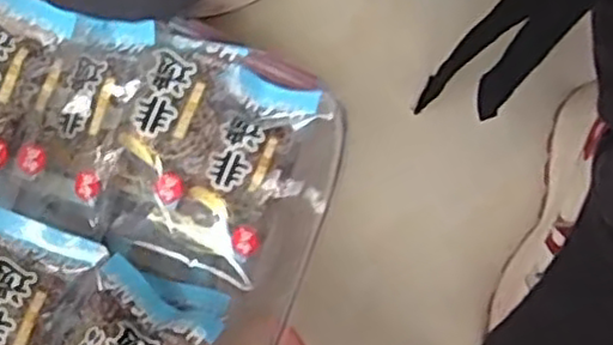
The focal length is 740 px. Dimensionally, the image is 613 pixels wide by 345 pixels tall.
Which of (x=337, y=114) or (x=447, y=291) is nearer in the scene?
(x=337, y=114)

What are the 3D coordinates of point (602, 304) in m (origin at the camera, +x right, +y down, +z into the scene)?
(0.143, 0.066, 0.393)

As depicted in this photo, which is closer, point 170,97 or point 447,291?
point 170,97

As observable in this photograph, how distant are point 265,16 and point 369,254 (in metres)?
0.195

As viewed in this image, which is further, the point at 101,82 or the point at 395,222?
the point at 395,222

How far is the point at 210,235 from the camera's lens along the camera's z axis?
406mm

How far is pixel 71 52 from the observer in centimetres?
39.9

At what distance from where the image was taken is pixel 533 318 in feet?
1.418

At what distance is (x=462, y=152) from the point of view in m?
0.589

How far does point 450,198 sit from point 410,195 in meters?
0.031

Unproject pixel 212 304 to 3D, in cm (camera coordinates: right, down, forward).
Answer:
(-5.2, 7.3, 40.7)

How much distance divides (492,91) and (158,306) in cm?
23.2

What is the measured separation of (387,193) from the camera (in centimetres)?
57.5

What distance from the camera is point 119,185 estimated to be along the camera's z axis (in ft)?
1.310

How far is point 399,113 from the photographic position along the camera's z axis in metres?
0.587

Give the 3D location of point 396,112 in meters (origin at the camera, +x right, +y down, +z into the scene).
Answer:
(0.065, -0.044, 0.588)

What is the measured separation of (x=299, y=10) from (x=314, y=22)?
0.57 inches

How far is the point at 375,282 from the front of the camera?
0.561 m

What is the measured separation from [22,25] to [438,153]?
1.063 ft

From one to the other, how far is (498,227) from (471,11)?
16.8cm

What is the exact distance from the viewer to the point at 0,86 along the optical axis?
1.220 feet
